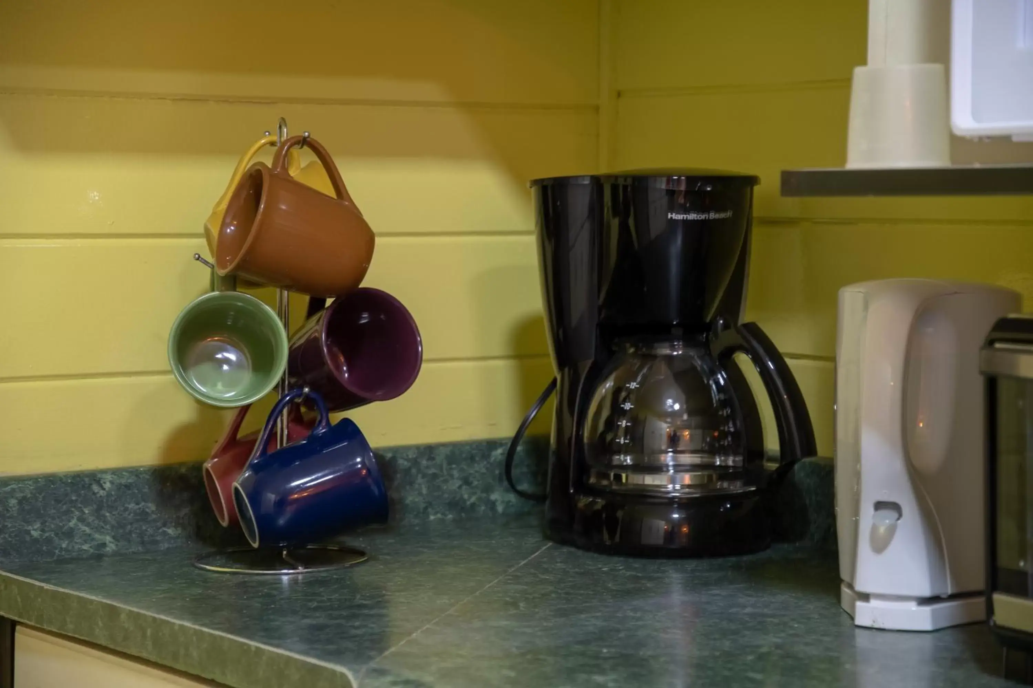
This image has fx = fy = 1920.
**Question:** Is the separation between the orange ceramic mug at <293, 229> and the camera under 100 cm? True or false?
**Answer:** false

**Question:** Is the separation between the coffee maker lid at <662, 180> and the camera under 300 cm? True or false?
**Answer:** true

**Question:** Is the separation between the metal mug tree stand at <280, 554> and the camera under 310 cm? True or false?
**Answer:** true

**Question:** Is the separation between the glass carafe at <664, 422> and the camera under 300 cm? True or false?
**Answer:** true

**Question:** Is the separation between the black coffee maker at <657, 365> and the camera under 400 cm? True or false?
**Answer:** true

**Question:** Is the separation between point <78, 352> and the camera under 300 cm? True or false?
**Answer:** true

